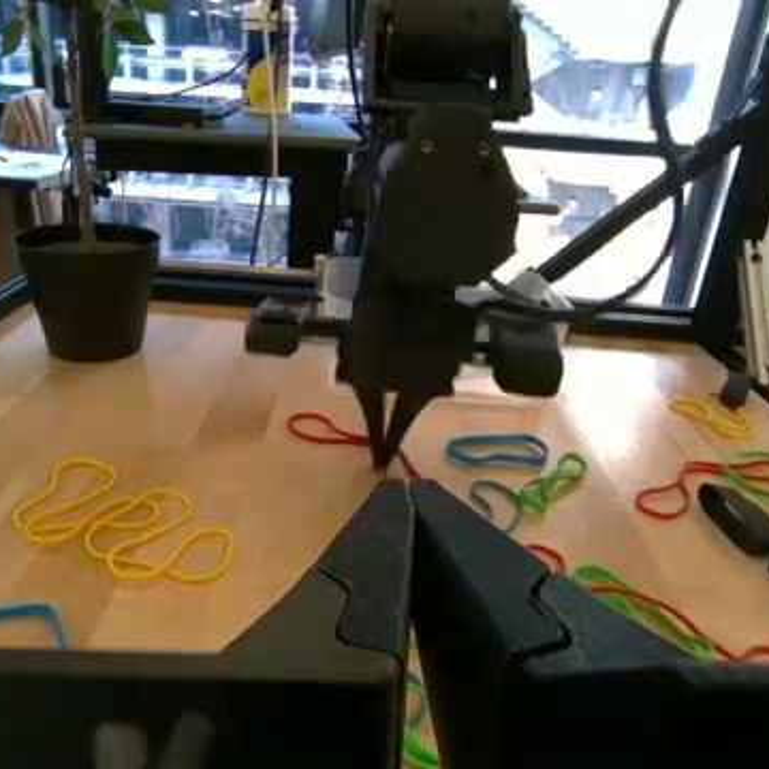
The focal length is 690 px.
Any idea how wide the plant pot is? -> Looks like 9.5 centimeters.
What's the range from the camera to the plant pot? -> 54.8 centimeters or so.
